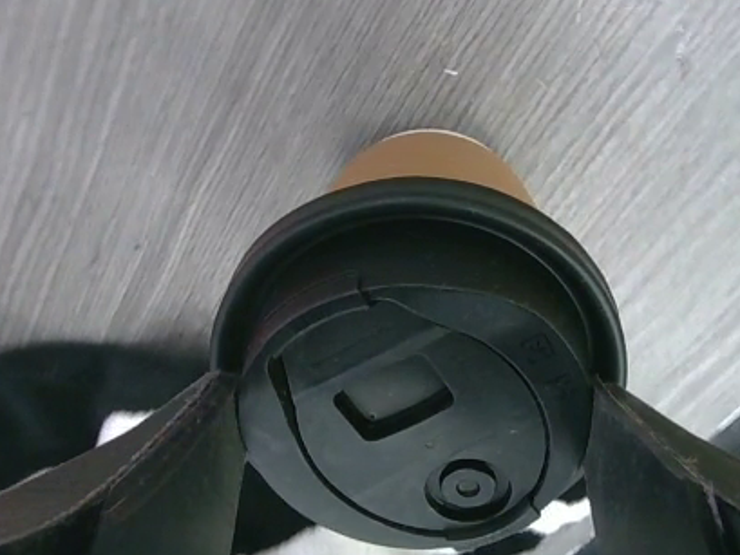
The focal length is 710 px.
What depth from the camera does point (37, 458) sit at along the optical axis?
0.274 meters

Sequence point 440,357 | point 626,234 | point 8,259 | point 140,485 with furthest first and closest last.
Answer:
point 8,259, point 626,234, point 440,357, point 140,485

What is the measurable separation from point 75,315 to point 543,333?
8.59 inches

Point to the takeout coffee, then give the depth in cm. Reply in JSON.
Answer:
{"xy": [422, 407], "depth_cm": 13.9}

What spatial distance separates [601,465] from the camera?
118 millimetres

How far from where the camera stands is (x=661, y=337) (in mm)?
262

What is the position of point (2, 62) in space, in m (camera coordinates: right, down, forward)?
(-0.117, -0.069, 0.238)

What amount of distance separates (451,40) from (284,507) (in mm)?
174

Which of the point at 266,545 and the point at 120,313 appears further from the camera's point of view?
the point at 120,313

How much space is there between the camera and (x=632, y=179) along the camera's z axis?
232 mm

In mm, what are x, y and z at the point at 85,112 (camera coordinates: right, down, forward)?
(-93, -54, 243)

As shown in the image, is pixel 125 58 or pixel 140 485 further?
pixel 125 58

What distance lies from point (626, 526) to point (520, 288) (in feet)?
0.146

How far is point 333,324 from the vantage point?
129mm

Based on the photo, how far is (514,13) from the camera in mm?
211

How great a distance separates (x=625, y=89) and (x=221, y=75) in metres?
0.127

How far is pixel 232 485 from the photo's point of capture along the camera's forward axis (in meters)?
0.125

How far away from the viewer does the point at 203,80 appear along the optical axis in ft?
0.764
